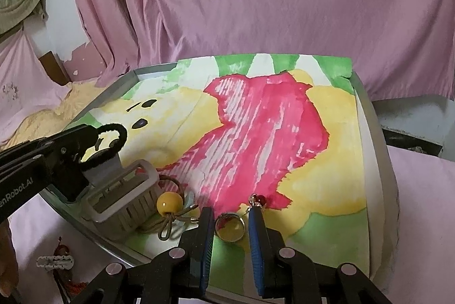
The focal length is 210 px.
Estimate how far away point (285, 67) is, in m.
0.227
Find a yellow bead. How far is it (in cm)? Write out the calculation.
Pixel: (169, 201)
Opposite edges: (166, 191), (172, 213)
Span in the image = √((172 - 166)² + (213 - 191)²) = 23 px
True span ≈ 1.5 cm
Depth = focal length · true span / span in the image = 210 · 1.5 / 23 = 13.7 cm
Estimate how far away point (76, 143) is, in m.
0.128
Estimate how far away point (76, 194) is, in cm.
12.3
